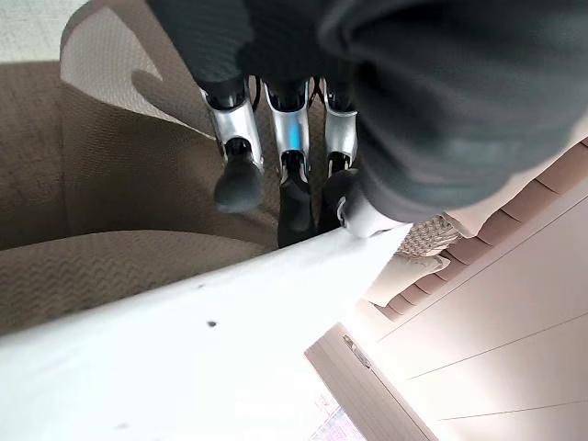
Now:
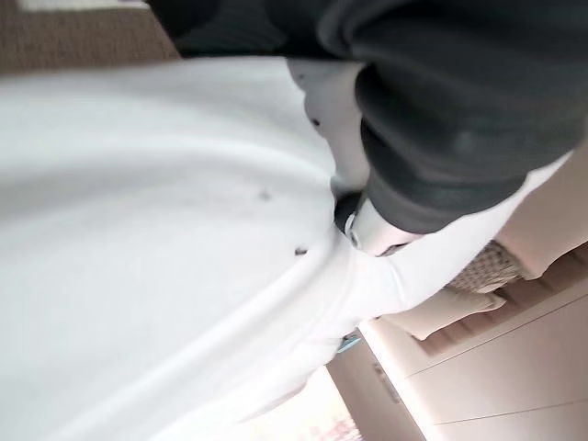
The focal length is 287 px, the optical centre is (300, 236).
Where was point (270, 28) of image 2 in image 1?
moved
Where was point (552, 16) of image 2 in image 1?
on the gripper
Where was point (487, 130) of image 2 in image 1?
moved
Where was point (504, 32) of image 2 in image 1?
on the gripper
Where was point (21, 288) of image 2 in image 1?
out of view
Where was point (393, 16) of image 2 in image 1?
on the gripper
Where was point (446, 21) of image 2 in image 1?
on the gripper
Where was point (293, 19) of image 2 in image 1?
on the gripper
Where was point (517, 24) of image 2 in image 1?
on the gripper
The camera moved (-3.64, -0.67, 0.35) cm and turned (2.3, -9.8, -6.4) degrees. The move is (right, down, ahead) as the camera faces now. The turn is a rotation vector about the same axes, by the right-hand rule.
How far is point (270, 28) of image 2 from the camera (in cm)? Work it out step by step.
In image 1: it moved, so can't triangulate
Depth by eye ≈ 10.4 cm
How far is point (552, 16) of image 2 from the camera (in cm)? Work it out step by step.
In image 1: it moves with the camera, so can't triangulate
Depth by eye ≈ 5.1 cm
